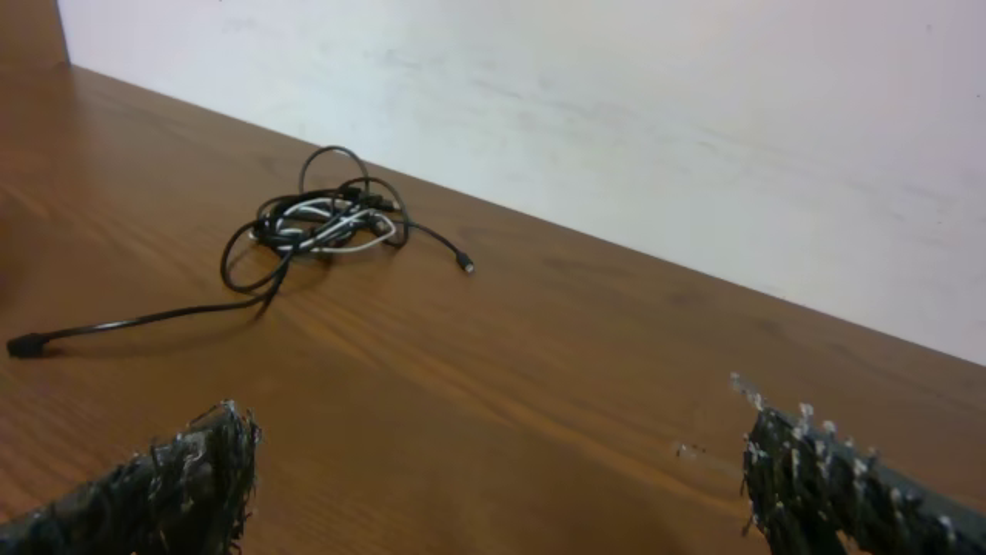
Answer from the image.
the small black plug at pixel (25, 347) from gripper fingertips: 14.2 inches
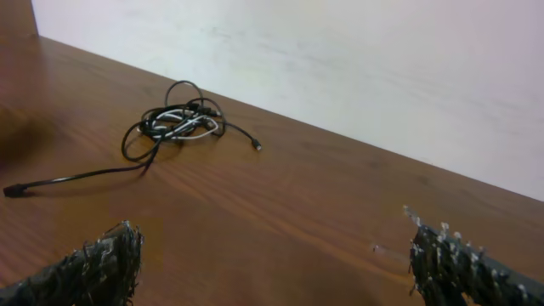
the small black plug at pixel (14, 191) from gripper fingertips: 14.2 inches
